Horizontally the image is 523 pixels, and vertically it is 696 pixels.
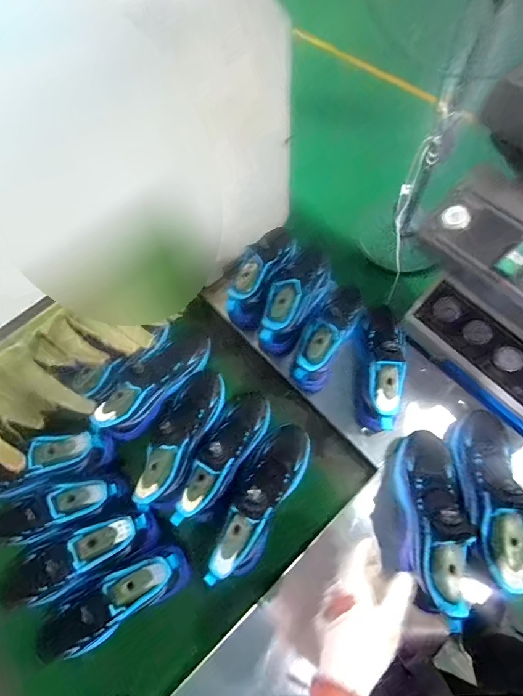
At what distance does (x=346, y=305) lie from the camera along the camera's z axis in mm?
768

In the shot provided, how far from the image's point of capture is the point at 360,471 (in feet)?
2.316

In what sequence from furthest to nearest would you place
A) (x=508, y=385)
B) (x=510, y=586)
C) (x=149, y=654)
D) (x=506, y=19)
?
(x=506, y=19) → (x=508, y=385) → (x=149, y=654) → (x=510, y=586)

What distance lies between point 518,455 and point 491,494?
0.740 feet

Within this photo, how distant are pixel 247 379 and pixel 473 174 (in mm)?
553

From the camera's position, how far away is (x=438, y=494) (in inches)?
23.58

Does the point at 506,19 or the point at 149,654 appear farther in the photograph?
the point at 506,19

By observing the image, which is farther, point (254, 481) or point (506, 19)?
point (506, 19)

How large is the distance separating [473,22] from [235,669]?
1.560 meters

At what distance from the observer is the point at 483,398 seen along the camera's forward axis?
2.765ft

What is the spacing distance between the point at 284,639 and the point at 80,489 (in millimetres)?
421

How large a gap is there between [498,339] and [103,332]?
80.8cm

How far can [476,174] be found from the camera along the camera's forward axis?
0.604 m

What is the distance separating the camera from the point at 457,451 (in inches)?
25.79

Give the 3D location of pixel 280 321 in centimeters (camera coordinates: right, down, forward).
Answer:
(3.8, -5.1, 71.7)

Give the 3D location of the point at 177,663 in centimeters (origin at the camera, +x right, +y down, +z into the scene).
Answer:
(-14.2, 53.5, 63.0)

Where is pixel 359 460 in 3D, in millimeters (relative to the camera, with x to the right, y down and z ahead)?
(188, 215, 708)

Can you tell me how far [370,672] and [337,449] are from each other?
357 millimetres

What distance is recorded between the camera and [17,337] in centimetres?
59.9

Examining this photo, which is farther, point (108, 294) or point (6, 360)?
point (108, 294)

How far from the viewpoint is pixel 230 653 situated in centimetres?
59.8

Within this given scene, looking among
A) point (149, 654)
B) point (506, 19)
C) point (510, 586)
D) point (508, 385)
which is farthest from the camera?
point (506, 19)

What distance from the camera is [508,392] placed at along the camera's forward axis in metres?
0.800
